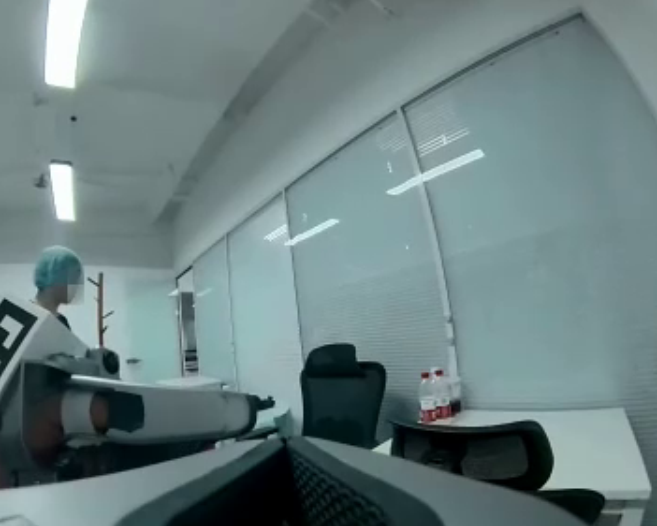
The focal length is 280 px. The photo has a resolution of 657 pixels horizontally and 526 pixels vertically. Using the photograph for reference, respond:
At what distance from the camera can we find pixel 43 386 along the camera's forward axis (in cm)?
9.3

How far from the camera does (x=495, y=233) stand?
114.5 cm

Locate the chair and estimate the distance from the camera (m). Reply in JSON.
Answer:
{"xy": [502, 455], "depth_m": 0.387}

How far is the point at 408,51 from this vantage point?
148.3 cm

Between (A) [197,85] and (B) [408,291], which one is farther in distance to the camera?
(A) [197,85]

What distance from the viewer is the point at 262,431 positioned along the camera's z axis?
1203 mm

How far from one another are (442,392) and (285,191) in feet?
5.80

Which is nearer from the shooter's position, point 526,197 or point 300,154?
point 526,197

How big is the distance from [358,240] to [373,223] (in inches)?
5.30

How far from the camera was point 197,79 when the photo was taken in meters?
2.01

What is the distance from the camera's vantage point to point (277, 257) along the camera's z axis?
86.70 inches

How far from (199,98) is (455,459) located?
287.1 centimetres

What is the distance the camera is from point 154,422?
110mm

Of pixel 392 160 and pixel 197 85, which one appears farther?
pixel 197 85

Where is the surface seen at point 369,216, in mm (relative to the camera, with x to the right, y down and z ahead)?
(234, -267, 1619)

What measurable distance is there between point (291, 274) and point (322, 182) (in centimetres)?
69.0

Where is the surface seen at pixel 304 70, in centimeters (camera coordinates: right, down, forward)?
(-16.2, -157.9, 213.1)

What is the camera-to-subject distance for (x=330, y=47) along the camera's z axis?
1.93 meters
